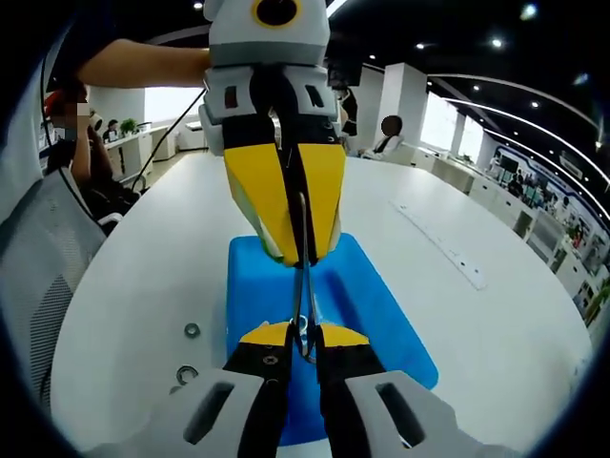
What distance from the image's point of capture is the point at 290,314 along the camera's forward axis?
176 millimetres

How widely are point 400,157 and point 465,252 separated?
355.1cm

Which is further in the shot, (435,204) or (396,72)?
(396,72)

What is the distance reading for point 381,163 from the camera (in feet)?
2.795

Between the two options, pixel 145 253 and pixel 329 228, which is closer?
pixel 329 228

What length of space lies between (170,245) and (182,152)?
180.85 inches

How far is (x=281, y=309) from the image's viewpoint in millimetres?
179

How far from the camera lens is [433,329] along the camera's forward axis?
17.0 cm

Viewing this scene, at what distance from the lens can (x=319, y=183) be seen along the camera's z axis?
3.01 inches

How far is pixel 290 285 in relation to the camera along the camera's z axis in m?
0.205

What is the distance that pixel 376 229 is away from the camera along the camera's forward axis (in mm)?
333

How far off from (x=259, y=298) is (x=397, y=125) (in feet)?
7.133

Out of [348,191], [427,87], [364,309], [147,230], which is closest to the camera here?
[364,309]

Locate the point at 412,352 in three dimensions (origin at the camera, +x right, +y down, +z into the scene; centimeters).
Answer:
(7.3, 8.3, 10.8)

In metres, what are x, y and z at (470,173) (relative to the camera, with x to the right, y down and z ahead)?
(2.403, -0.884, 2.151)

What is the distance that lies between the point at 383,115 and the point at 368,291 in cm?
456.7

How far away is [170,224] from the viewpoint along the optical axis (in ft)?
0.881
